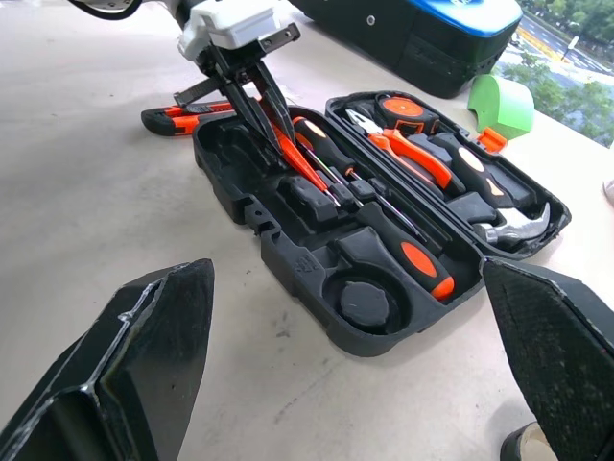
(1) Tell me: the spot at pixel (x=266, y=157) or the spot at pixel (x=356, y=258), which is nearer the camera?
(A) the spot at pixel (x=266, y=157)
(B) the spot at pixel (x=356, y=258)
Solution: B
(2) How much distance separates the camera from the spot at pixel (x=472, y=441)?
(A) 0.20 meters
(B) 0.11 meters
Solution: A
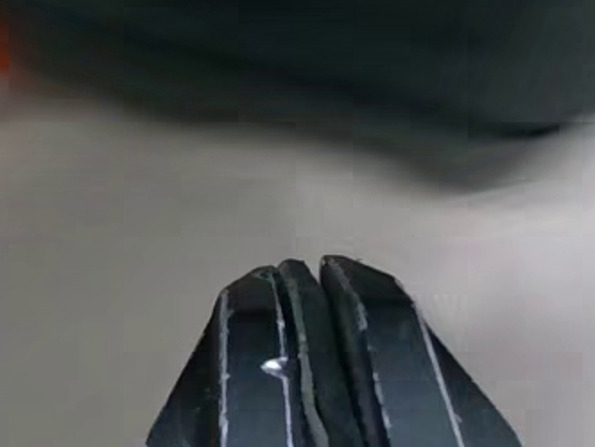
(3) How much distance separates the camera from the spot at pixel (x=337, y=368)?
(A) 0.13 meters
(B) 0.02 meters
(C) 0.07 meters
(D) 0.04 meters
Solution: C
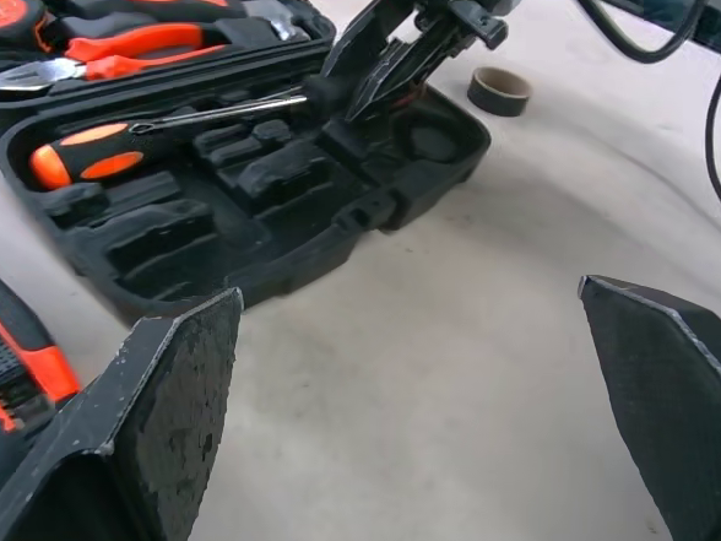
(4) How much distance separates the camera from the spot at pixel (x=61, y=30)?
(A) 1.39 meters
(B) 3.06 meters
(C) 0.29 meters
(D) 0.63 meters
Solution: C
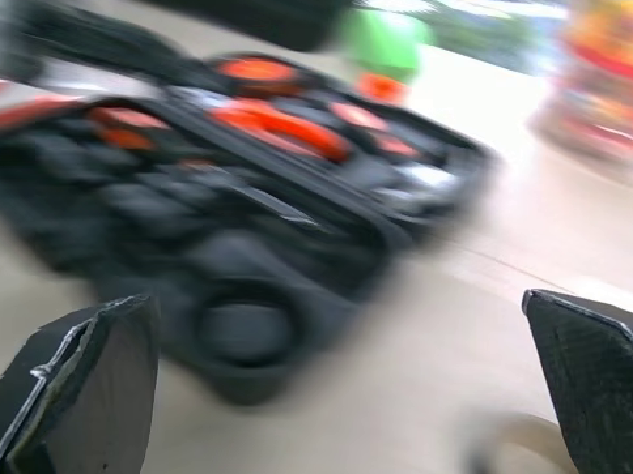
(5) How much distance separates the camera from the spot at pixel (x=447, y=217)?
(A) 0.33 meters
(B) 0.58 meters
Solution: A
